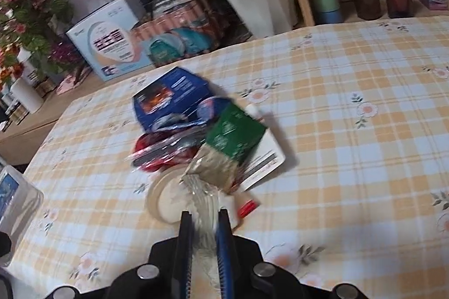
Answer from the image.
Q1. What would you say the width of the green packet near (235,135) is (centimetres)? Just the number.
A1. 5.3

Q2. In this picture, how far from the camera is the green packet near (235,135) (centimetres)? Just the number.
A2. 31.3

